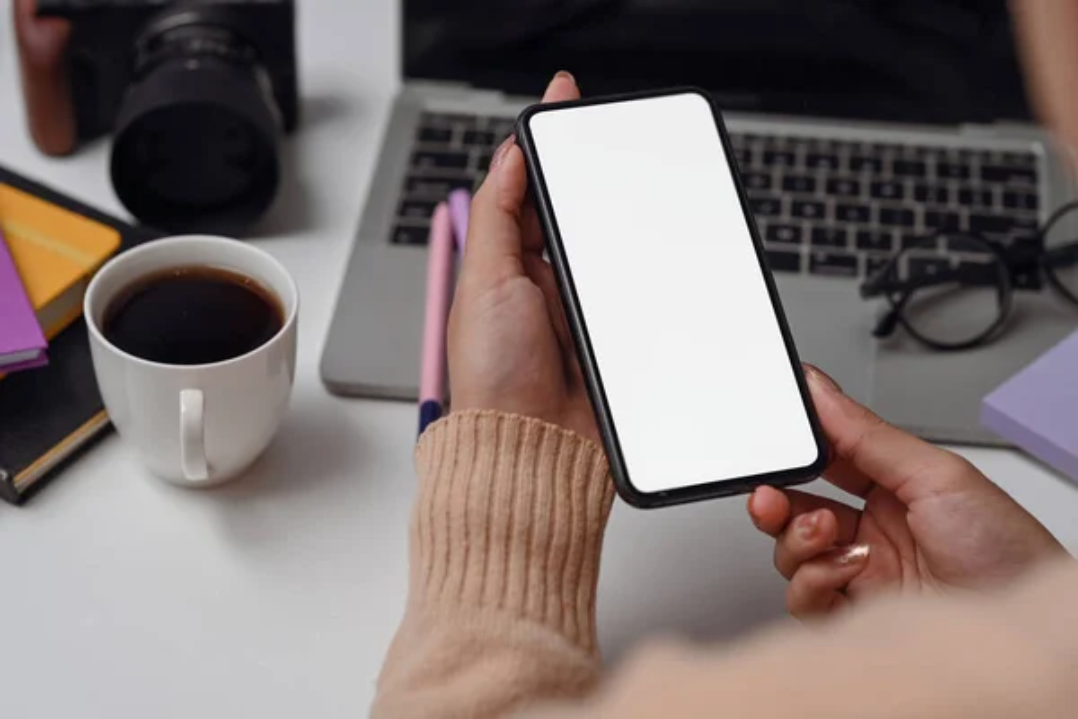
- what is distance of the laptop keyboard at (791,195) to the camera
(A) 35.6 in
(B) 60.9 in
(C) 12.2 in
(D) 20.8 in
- (A)
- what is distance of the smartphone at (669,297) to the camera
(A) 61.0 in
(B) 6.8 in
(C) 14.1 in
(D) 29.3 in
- (D)
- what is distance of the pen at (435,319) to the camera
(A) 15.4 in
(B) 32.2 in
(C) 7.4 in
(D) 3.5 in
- (B)
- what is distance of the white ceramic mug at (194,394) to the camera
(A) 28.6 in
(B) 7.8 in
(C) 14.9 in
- (A)
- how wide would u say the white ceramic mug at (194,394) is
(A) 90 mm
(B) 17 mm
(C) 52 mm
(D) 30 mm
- (A)
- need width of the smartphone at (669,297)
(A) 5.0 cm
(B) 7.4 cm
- (B)
